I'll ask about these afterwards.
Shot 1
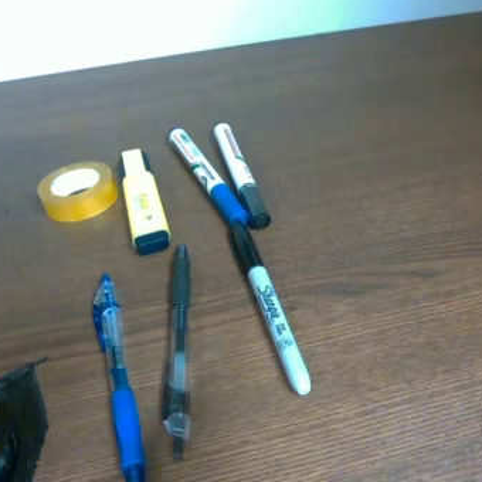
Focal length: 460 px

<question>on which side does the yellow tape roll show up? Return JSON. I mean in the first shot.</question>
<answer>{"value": "left"}</answer>
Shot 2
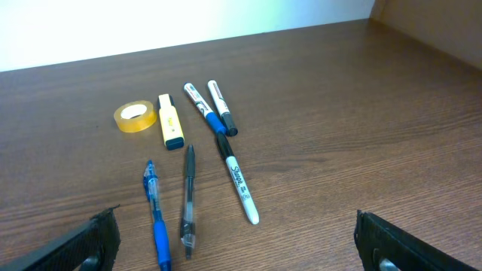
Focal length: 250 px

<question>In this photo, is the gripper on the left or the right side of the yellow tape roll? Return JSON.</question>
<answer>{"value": "right"}</answer>
